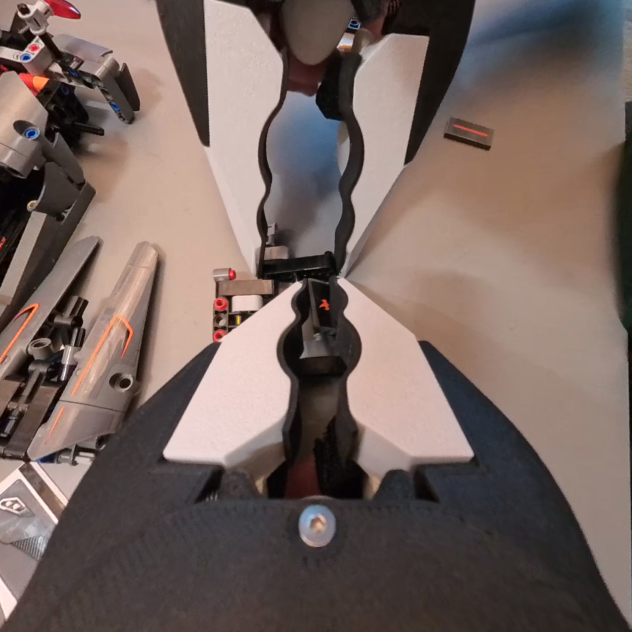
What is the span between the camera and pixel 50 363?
13.4cm

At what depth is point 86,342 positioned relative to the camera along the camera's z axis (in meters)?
0.140

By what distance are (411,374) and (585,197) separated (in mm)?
212

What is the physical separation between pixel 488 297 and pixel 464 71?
0.184m

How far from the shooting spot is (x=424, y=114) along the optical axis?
0.114 metres

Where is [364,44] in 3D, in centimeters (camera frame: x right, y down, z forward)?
(1.8, -10.1, 11.2)

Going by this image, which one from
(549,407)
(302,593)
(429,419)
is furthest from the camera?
(549,407)

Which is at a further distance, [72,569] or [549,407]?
[549,407]

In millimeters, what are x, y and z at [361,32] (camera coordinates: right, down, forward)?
(17, -106, 113)

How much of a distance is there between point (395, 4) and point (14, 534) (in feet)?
0.815

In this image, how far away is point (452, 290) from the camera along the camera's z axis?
0.567 feet

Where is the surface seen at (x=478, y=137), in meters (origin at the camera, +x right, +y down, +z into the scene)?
(0.110, -0.121, 0.204)

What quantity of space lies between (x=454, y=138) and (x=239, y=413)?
22.6 cm

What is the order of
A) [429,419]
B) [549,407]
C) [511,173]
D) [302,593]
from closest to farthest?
[302,593], [429,419], [549,407], [511,173]

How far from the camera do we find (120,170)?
18.8 cm

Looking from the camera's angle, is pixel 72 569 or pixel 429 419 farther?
pixel 429 419

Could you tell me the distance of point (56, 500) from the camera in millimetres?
134

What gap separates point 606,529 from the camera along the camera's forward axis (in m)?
0.139

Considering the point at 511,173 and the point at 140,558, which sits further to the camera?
the point at 511,173

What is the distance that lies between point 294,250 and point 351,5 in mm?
103

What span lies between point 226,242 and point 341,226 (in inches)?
2.76

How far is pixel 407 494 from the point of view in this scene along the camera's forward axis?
5.6cm

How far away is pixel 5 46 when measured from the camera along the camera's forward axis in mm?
181
